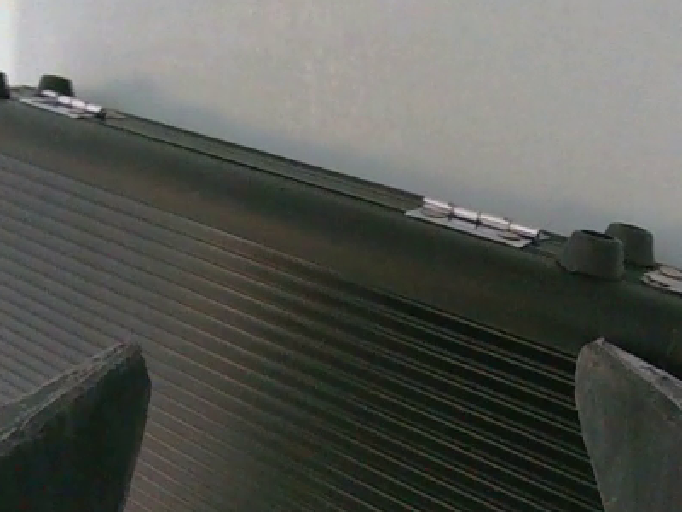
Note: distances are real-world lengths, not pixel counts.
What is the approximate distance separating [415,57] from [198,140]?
0.270 feet

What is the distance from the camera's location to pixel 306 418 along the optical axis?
0.650 feet

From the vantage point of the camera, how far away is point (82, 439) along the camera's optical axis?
0.380 feet

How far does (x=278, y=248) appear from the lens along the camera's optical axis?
196 mm

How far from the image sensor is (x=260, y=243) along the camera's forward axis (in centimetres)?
19.9

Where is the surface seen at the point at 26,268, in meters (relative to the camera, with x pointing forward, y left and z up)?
(0.252, 0.107, -0.004)

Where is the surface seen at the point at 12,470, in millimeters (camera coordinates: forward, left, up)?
(94, 42, -27)

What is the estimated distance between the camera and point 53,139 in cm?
23.8

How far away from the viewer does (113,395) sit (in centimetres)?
13.0

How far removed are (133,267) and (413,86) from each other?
4.06 inches

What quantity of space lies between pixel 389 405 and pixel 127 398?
0.233ft

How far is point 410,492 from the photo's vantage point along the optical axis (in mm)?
183

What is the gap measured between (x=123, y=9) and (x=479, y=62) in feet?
0.510

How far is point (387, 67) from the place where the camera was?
23.6 cm

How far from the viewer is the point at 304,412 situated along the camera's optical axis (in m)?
0.198

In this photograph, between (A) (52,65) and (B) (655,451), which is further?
(A) (52,65)

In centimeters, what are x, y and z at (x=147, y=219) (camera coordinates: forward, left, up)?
(21.9, 5.7, 1.1)

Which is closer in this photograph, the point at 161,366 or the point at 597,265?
the point at 597,265

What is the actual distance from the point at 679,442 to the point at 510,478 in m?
0.077

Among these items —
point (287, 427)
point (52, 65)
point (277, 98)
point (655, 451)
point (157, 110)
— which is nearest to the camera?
point (655, 451)

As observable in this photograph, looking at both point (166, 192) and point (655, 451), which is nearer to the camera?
point (655, 451)

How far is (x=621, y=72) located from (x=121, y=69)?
19.7cm

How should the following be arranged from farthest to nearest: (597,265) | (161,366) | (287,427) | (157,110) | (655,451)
(157,110) → (161,366) → (287,427) → (597,265) → (655,451)
